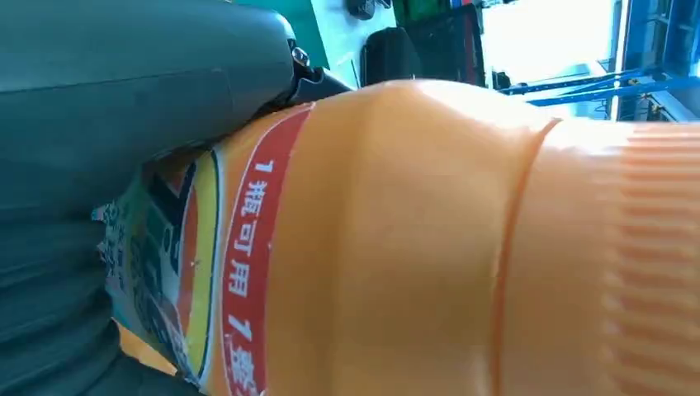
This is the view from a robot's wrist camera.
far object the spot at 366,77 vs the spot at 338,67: spot at 366,77
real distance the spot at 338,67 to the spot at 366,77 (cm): 14.1
